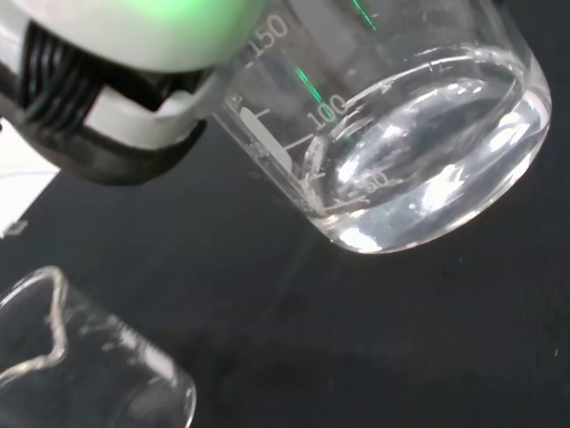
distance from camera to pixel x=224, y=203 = 16.4 inches
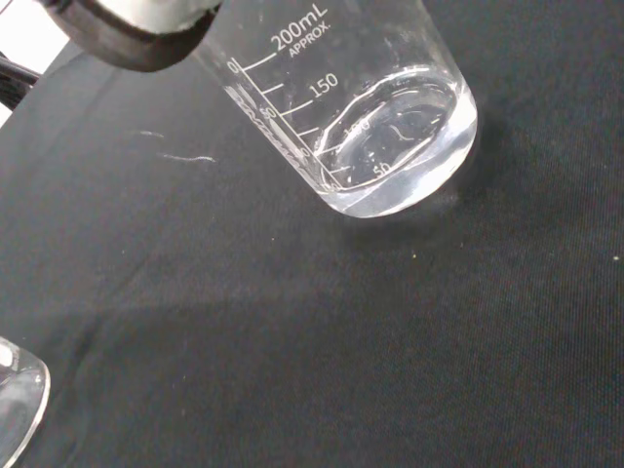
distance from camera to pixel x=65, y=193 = 16.5 inches
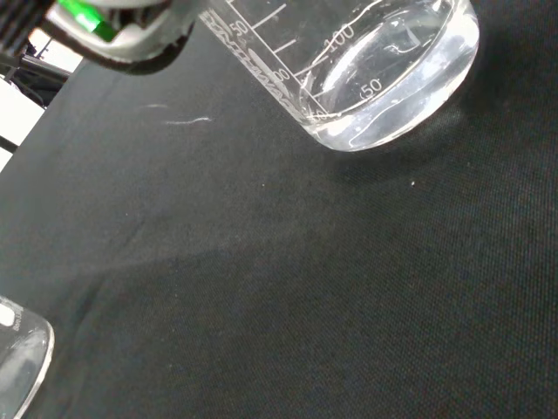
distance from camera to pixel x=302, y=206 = 6.9 inches
